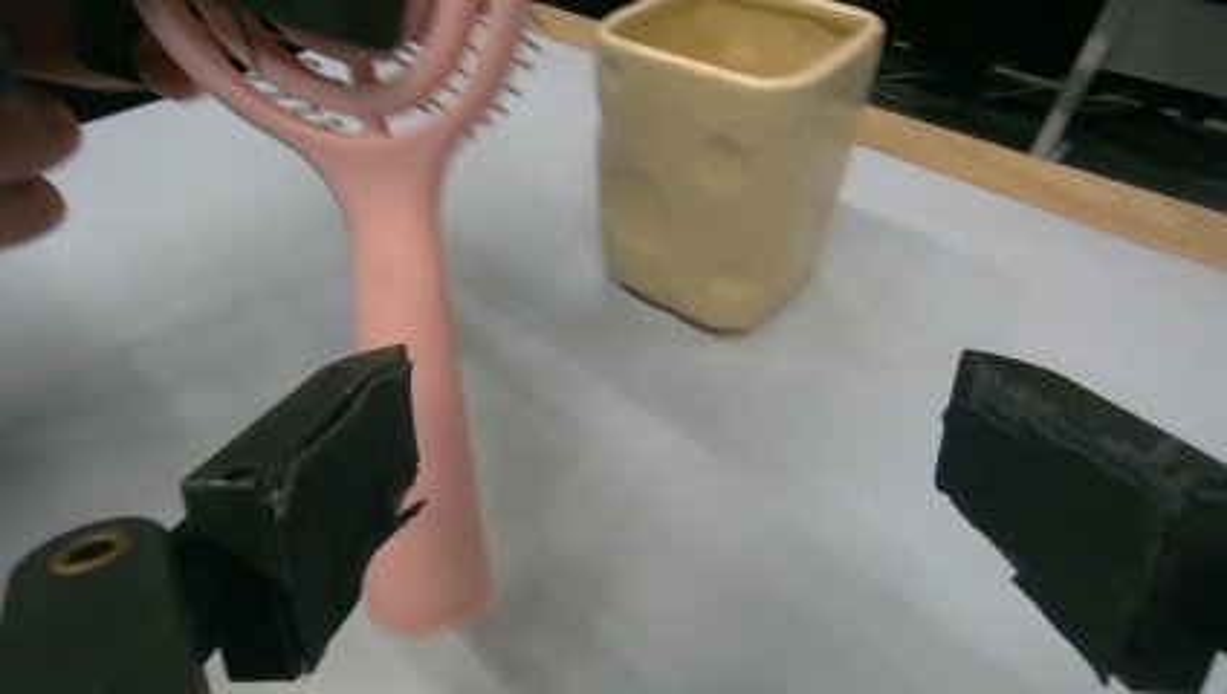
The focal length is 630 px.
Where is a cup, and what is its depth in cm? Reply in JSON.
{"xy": [733, 79], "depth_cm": 18.8}
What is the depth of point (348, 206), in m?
0.13
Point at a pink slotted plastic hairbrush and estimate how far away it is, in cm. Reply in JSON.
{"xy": [403, 99], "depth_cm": 12.0}
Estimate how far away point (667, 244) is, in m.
0.24
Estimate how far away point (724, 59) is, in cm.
26.5
